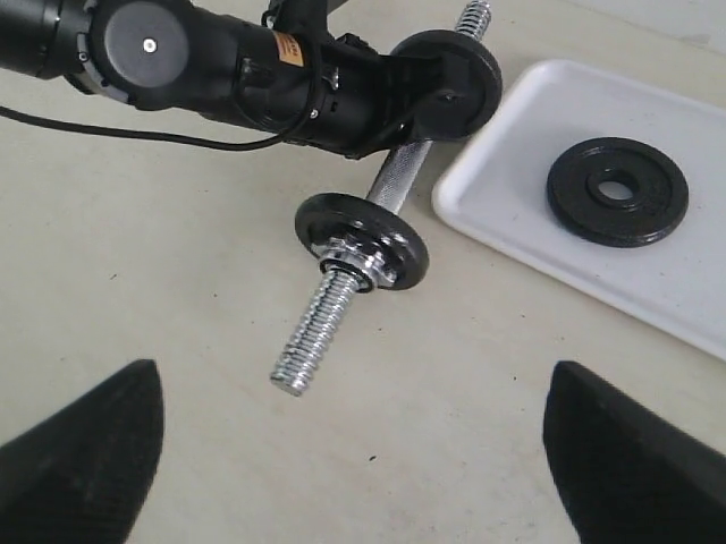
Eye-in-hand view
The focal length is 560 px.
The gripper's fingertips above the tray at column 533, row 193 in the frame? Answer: No
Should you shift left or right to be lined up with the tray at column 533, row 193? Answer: Right
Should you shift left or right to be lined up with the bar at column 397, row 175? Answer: Right
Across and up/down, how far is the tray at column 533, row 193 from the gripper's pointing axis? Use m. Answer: Right by 0.137 meters and down by 0.039 meters
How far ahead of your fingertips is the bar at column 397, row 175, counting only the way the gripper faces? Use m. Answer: ~0.267 meters
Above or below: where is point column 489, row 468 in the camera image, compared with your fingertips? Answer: Below
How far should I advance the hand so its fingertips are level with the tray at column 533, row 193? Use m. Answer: ~0.318 meters
